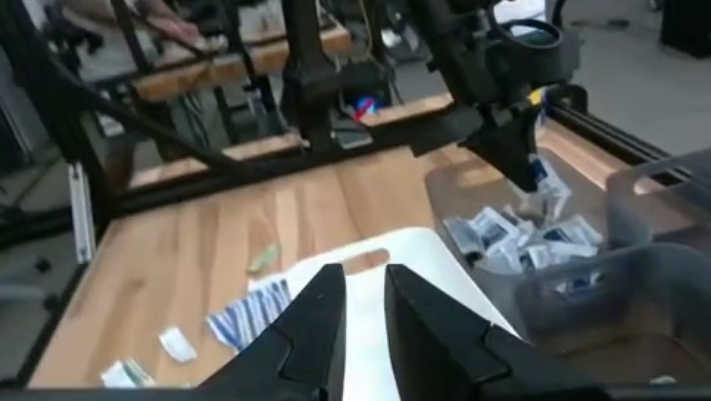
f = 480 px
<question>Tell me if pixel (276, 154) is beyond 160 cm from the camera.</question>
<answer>No</answer>
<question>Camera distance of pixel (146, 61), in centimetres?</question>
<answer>It's about 190.9 cm away.</answer>
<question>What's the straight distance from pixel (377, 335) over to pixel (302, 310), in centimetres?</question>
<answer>Around 37.7 cm.</answer>
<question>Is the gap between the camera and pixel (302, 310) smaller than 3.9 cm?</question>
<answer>No</answer>
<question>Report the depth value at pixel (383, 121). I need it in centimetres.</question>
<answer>Depth: 85.3 cm.</answer>
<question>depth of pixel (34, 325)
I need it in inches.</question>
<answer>Depth: 77.0 in.</answer>
